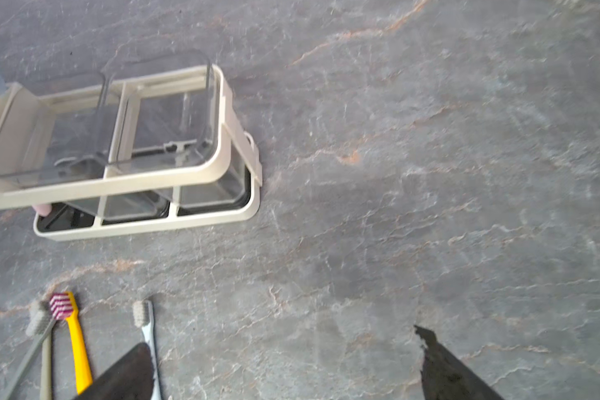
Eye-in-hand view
What's the along-axis gap between the gripper tips and the cream rectangular plastic toothbrush holder at (x=126, y=177)?
Answer:
10.4 centimetres
How should I move — left/right, up/down — so the gripper aims at the cream rectangular plastic toothbrush holder at (x=126, y=177)?
Answer:
left: 10.4 centimetres / up: 2.1 centimetres
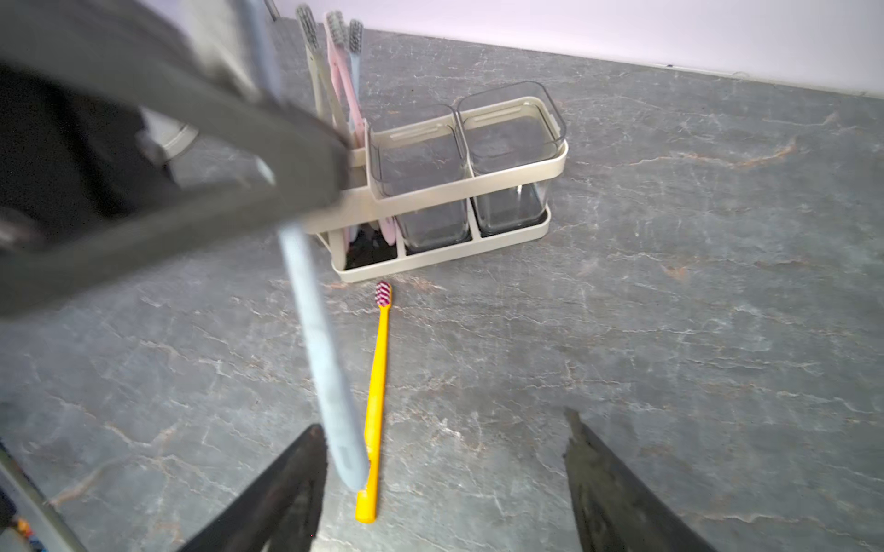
What's the along-axis gap between the gripper tips and the yellow toothbrush at (x=378, y=382)?
Answer:
13.5 centimetres
How should I move — left/right, up/down — so the gripper aims at the cream toothbrush holder at (x=459, y=191)?
Answer:
right: 1.0 centimetres / up: 2.9 centimetres
